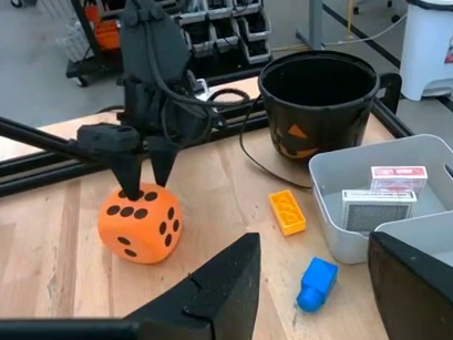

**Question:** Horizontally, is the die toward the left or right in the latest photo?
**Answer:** left

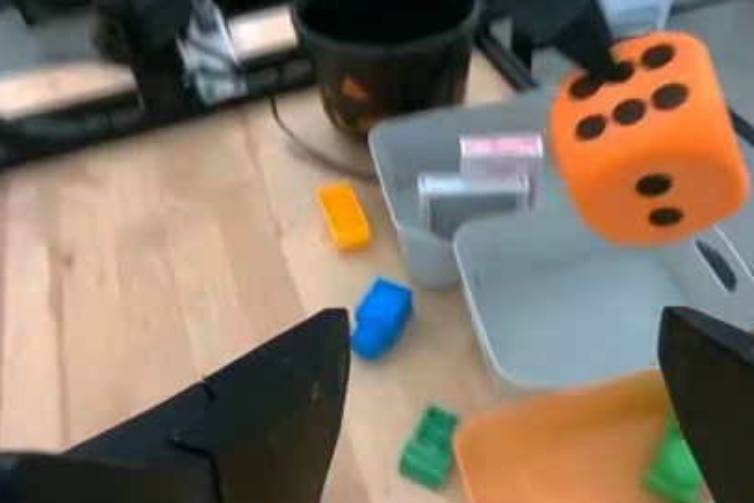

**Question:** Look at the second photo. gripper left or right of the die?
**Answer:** left

